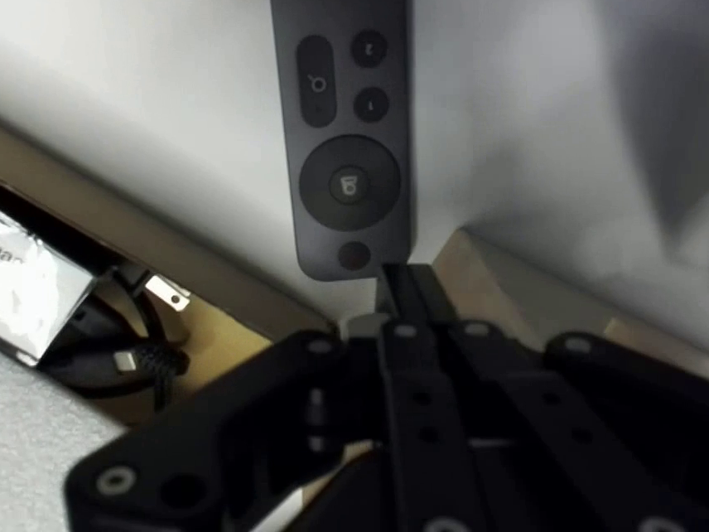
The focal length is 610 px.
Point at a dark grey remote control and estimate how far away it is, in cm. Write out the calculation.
Pixel: (341, 122)
Opposite edges: (283, 109), (409, 106)
Span in pixels = √((409 - 283)² + (109 - 106)²) = 126 px
Actual span ≈ 4.6 cm
Depth = focal length × actual span / span in pixels = 610 × 4.6 / 126 = 22.3 cm
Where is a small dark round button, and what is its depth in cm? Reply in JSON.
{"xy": [354, 256], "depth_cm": 24.4}
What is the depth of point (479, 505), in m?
0.07
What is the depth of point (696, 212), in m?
0.24
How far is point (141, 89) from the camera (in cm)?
22.2
